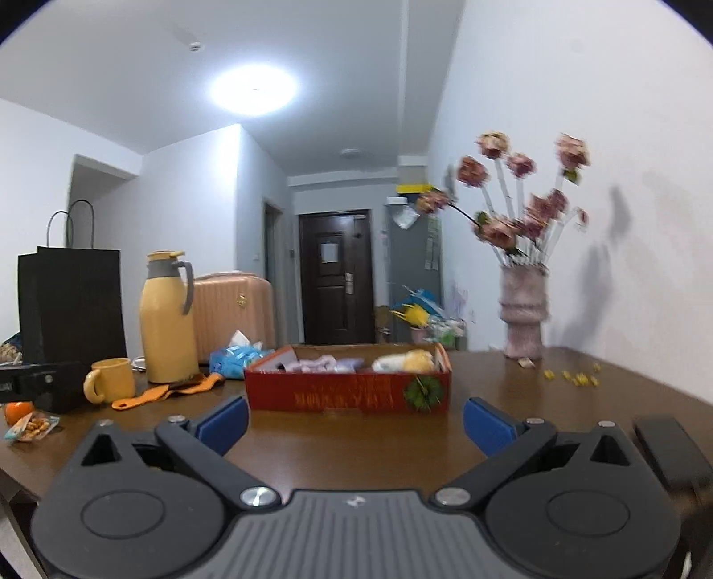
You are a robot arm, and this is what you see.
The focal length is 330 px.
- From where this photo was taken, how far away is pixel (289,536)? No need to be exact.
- The camera sees pixel (289,536) at a depth of 5 cm.
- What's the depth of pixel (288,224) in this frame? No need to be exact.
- Pixel (288,224) appears at a camera distance of 473 cm.
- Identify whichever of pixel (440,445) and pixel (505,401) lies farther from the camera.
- Checking pixel (440,445) against pixel (505,401), the farther from the camera turns out to be pixel (505,401).
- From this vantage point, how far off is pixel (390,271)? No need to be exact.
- The camera sees pixel (390,271) at a depth of 330 cm.
